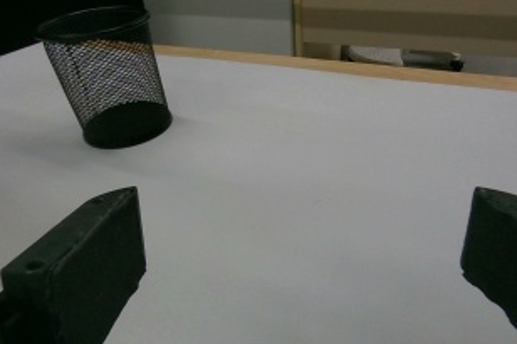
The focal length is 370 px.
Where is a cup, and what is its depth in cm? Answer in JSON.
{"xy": [96, 41], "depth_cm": 26.5}
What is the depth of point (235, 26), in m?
1.570
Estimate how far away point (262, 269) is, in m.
0.201
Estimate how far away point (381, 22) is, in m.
1.343
